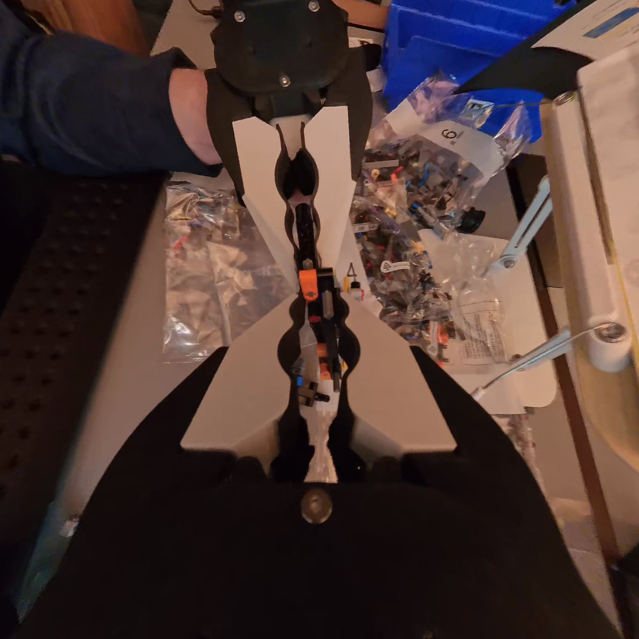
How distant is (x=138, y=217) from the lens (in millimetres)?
310

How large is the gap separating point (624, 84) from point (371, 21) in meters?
0.537

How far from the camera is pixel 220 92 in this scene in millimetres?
149

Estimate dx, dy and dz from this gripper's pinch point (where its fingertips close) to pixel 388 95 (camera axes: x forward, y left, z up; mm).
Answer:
(269, -108, 338)

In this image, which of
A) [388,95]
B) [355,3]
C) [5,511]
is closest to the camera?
[5,511]

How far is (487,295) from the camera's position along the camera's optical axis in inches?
12.31

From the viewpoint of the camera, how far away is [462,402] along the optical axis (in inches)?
2.92

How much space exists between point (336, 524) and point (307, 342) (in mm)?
252

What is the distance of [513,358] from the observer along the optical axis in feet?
0.986

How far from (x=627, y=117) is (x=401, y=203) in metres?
0.204

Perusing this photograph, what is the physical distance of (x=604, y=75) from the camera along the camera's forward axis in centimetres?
18.9

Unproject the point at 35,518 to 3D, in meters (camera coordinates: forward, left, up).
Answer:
(0.212, 0.224, -0.157)

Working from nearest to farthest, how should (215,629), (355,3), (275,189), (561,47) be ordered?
(215,629) → (275,189) → (561,47) → (355,3)

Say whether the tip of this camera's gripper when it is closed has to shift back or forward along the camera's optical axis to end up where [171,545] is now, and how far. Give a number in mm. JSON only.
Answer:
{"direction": "back", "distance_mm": 108}

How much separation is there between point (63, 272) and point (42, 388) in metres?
0.116

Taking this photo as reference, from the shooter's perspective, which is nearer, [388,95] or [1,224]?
[1,224]

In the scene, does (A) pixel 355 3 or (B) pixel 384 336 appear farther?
(A) pixel 355 3

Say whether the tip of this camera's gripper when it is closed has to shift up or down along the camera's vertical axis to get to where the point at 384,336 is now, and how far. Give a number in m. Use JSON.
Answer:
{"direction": "down", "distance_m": 0.021}

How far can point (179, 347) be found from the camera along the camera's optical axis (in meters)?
0.280

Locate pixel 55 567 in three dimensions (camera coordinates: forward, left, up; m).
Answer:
(0.213, 0.210, -0.197)

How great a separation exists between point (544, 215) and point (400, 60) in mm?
297

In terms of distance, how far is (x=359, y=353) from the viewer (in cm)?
9.2

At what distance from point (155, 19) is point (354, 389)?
2449mm

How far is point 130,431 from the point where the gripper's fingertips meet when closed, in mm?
236

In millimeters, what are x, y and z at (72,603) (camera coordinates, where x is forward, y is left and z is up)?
(40, 37, -43)

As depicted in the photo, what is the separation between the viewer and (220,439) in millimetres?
64
